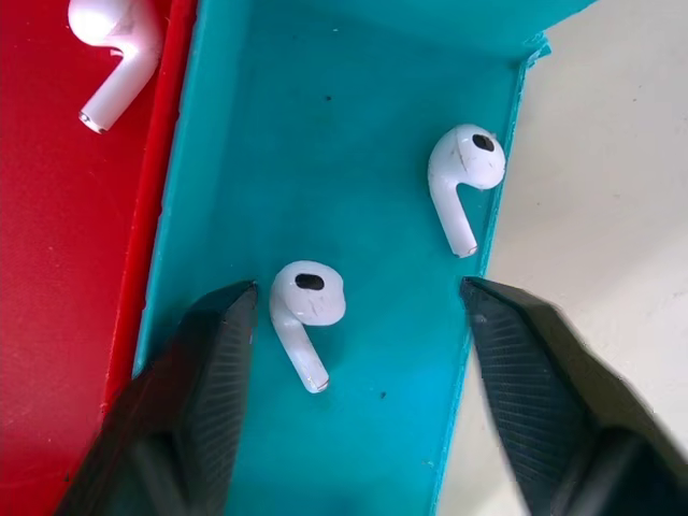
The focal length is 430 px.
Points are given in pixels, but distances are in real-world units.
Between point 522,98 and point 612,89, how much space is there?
29 mm

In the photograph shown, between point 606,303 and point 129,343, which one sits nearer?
point 129,343

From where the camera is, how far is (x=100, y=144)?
108mm

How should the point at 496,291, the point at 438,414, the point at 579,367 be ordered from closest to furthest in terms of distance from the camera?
1. the point at 579,367
2. the point at 496,291
3. the point at 438,414

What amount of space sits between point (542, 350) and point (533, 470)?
0.067ft

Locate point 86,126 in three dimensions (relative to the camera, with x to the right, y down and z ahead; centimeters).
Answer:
(-6.4, -3.3, 10.7)

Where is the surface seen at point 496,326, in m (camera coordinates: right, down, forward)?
(0.031, 0.014, 0.084)

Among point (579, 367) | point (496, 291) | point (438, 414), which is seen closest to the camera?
point (579, 367)

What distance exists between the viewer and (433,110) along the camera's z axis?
117 mm

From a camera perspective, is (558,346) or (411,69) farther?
(411,69)

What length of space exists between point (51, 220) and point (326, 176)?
7.2 centimetres

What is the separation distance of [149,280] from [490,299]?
0.065 metres

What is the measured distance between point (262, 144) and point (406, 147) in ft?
0.129

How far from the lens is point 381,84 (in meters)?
0.115

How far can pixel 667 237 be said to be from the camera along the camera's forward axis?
0.441ft

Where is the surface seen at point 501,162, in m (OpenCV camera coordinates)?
(0.042, -0.024, 0.108)

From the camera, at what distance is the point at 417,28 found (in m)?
0.112

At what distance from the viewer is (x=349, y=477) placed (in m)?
0.120

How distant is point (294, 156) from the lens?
0.110 metres

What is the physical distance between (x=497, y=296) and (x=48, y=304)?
0.366ft

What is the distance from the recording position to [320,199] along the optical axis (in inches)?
4.41

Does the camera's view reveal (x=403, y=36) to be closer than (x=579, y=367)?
No

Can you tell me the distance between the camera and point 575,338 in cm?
6.9
